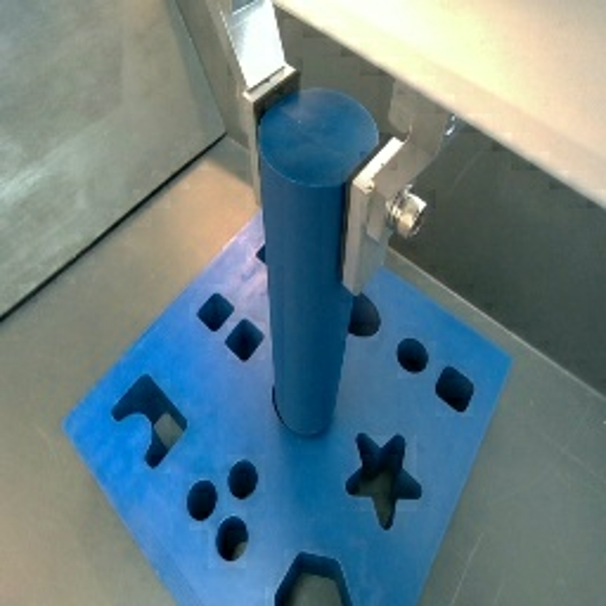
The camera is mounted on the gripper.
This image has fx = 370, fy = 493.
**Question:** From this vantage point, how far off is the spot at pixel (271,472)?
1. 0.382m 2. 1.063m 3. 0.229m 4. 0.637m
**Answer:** 3. 0.229m

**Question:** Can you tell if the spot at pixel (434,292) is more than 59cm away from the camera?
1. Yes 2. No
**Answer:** 2. No

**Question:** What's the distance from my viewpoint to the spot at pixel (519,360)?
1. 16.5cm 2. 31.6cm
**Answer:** 2. 31.6cm

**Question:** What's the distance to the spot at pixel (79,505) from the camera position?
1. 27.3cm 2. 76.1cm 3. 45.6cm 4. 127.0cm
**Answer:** 1. 27.3cm

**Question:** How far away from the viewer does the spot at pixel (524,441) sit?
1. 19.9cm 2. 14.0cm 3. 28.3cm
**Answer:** 3. 28.3cm

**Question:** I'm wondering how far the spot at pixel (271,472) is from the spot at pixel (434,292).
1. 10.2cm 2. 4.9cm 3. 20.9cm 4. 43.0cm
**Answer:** 3. 20.9cm

